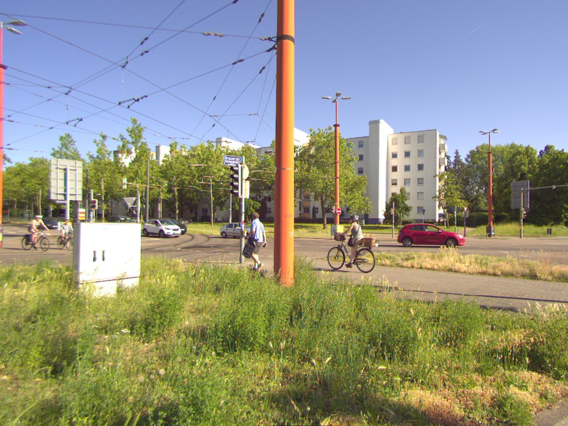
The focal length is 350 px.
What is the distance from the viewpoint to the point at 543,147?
243 feet

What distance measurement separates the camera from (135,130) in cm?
4618

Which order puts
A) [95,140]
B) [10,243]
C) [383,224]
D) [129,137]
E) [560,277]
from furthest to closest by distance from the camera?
[383,224] → [95,140] → [129,137] → [10,243] → [560,277]

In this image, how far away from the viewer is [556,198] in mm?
53727

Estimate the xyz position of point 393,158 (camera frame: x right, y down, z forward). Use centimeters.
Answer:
(2305, -1097, 7199)

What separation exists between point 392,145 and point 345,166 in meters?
16.6

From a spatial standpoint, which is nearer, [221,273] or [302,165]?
[221,273]

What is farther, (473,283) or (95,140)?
(95,140)

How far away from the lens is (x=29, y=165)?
207 ft

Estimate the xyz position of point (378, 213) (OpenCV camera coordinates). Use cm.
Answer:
(1918, 17, 6950)

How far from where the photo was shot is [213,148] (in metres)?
55.8

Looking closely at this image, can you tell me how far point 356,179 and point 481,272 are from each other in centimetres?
4533

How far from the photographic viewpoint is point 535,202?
5622 cm

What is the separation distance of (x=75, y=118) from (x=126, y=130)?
1324 inches

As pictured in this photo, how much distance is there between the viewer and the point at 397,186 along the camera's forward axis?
71.5 m

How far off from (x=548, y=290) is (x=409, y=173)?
66.8m

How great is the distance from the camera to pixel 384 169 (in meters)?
72.6

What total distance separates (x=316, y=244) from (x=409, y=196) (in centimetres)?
5422

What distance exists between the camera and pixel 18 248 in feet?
61.4

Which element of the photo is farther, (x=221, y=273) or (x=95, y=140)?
(x=95, y=140)

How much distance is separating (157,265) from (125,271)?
8.03ft

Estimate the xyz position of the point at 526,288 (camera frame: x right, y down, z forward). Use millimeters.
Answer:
(5418, 1606, 7492)

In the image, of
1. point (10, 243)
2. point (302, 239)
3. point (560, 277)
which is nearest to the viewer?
point (560, 277)
